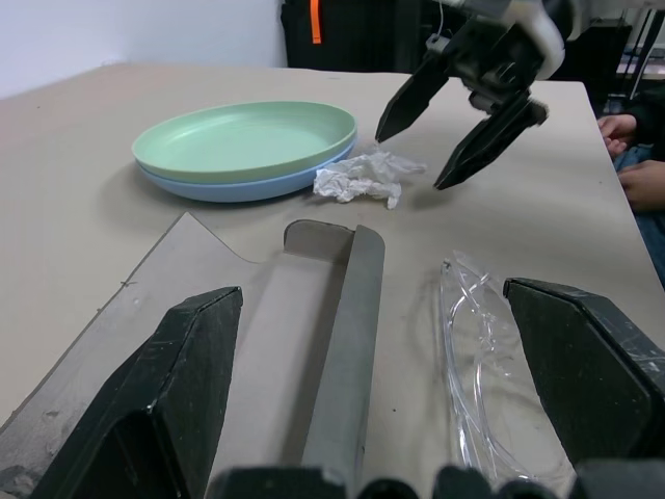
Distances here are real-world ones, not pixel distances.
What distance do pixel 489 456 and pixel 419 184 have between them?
198mm

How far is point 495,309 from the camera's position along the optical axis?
0.199 m

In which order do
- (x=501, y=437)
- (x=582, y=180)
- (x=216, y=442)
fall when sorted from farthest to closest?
(x=582, y=180), (x=501, y=437), (x=216, y=442)

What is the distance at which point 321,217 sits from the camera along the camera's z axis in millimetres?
267

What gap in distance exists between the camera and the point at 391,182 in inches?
11.53

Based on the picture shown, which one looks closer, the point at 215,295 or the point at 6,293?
the point at 215,295

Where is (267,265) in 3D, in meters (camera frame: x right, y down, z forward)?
(-0.035, 0.007, 0.225)

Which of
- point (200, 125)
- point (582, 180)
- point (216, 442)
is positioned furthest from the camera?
point (200, 125)

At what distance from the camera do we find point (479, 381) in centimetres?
16.8

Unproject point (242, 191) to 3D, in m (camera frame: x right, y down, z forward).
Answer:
(-0.060, -0.040, 0.274)

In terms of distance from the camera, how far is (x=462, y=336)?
186mm

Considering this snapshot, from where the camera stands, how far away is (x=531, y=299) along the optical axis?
0.301ft

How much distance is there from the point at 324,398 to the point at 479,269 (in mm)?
128

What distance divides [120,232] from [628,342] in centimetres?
27.1

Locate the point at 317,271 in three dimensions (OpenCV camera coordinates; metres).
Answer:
(-0.008, 0.011, 0.219)

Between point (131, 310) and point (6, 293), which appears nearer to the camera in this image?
point (131, 310)

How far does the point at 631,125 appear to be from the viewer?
2.912ft

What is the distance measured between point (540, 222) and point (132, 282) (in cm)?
23.4

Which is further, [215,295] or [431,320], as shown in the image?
[431,320]

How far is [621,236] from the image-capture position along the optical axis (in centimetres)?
24.8

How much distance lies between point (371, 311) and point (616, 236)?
184 millimetres

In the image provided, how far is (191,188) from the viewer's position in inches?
10.81

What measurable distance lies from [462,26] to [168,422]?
0.288 meters
